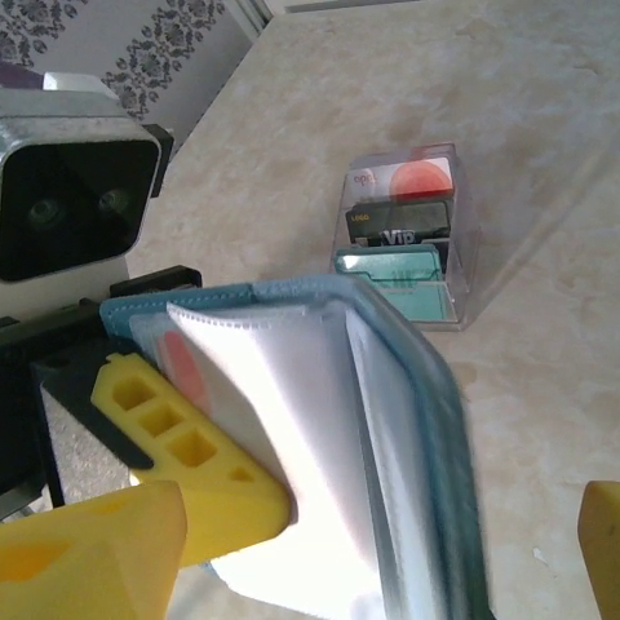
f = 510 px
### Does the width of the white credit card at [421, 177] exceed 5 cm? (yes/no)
No.

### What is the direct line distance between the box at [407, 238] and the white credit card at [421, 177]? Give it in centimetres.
About 4.7 cm.

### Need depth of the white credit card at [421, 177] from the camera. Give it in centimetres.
About 38.3 cm.

